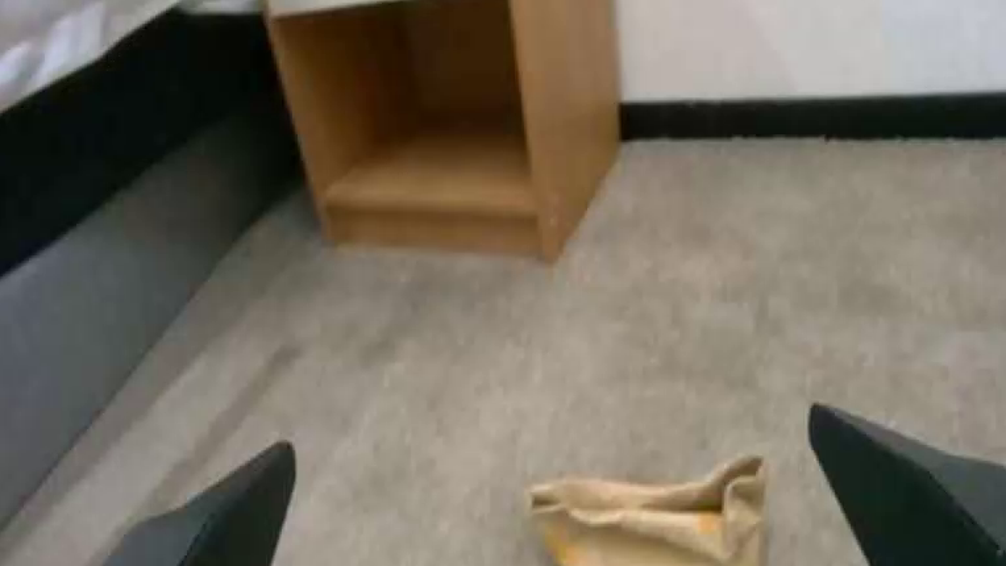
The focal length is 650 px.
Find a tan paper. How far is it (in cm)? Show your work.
Position in the image: (628, 536)
Edge pixels: (543, 537), (763, 522)
Span in the image = sqrt((763 - 543)^2 + (537 - 522)^2) = 221 px
True span ≈ 17.2 cm
Distance from the camera = focal length * true span / span in the image = 650 * 17.2 / 221 = 50.6 cm
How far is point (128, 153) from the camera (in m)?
0.850
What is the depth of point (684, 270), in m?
0.820
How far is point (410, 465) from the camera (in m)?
0.682
